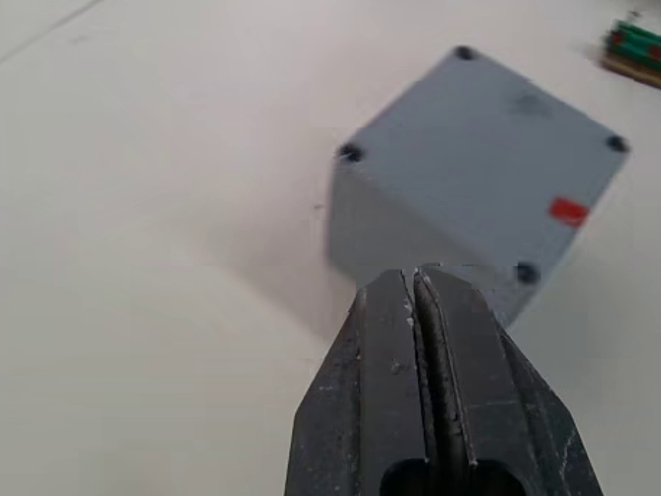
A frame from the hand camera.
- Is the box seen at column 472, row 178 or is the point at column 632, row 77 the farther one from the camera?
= point at column 632, row 77
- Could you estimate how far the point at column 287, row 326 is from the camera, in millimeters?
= 202
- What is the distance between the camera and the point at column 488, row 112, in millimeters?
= 191
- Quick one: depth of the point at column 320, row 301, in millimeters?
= 209
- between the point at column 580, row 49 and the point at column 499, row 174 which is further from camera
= point at column 580, row 49
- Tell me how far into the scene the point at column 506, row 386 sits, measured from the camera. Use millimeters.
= 64
